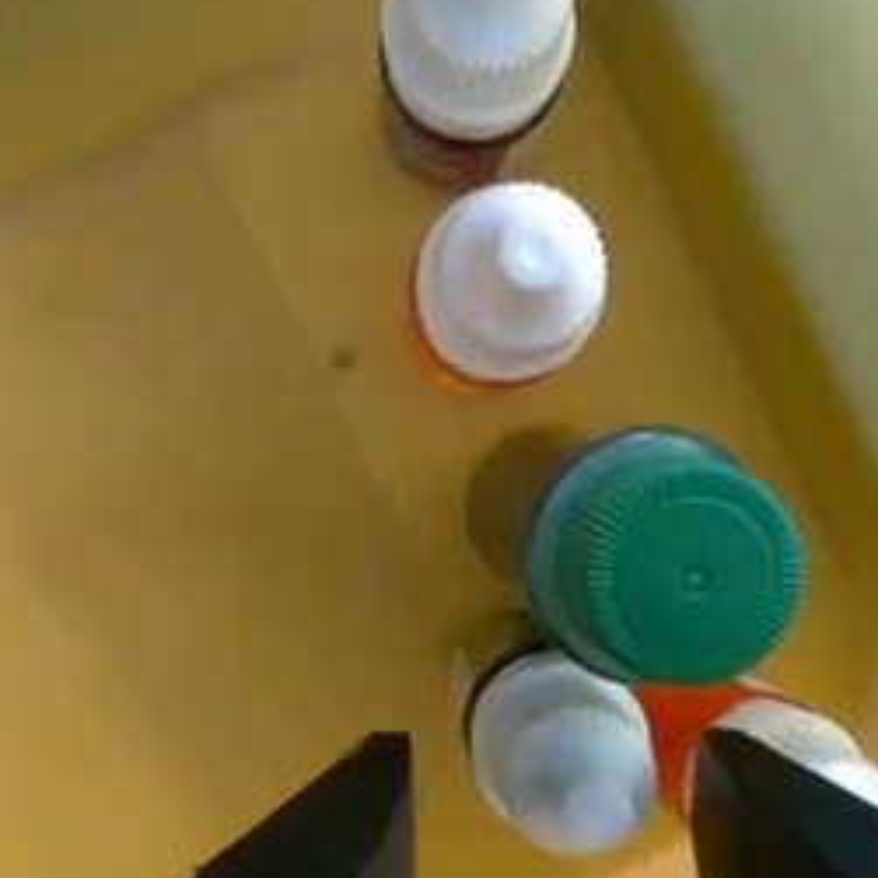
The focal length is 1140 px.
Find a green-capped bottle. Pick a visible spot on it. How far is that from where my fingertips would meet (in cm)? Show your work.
Where the fingertips would meet: at (576, 794), depth ≈ 10.9 cm
Green-capped bottle: at (662, 564), depth ≈ 7.8 cm
Ahead = object depth - fingertip depth = 7.8 - 10.9 = -3.1 cm
Right of the fingertips ≈ 0.3 cm
Down from the fingertips ≈ -2.1 cm
Distance = √(ahead² + right² + down²) = √((-3.1)² + 0.3² + (-2.1)²) = 3.8 cm
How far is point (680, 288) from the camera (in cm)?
13.7
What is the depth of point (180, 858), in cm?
14.4
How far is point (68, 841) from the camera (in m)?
0.14
